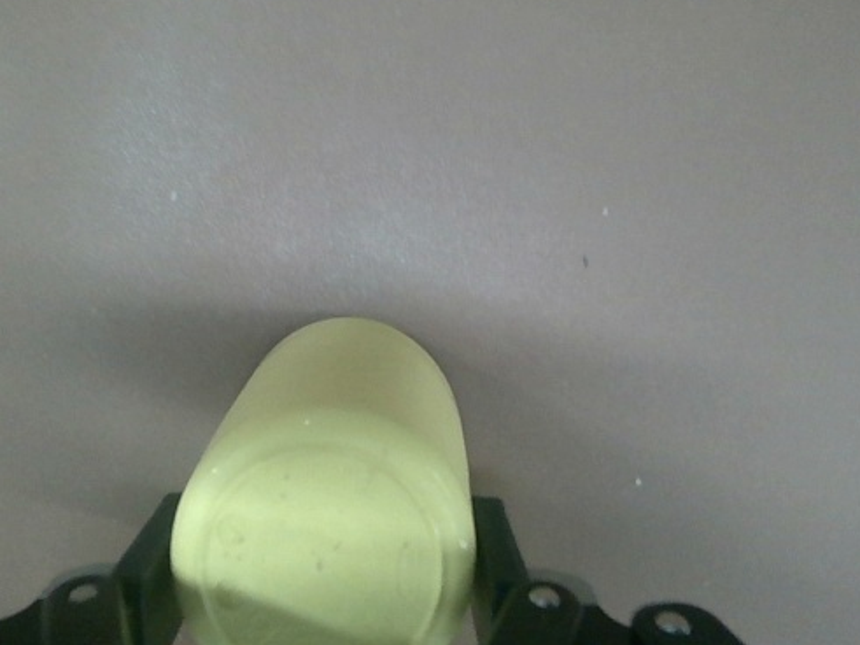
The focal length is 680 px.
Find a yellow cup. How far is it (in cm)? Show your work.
Position in the image: (326, 535)
Edge pixels: (177, 510), (470, 510)
Size in the image = 470 - 177 = 293 px
Physical size ~ 5.4 cm
Depth = focal length * physical size / size in the image = 680 * 5.4 / 293 = 12.5 cm
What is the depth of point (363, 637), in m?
0.120
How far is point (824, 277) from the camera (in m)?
0.207
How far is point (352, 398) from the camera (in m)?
0.133
